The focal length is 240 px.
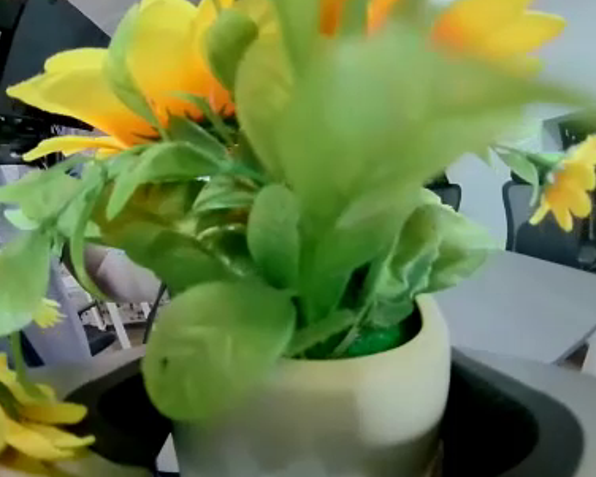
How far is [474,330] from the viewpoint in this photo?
44.3 centimetres

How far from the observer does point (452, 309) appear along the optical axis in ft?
1.790

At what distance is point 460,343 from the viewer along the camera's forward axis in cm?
42.2

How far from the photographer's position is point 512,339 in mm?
369

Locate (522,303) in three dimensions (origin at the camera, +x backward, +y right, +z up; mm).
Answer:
(-463, 571, -176)

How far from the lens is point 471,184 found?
1.764 m

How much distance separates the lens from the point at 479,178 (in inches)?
65.17

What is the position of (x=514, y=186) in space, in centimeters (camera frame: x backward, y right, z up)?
(-109.9, 129.1, 29.9)

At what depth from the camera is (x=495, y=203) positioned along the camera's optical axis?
154.2cm

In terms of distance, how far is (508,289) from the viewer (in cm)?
54.4

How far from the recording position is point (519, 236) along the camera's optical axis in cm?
107.7
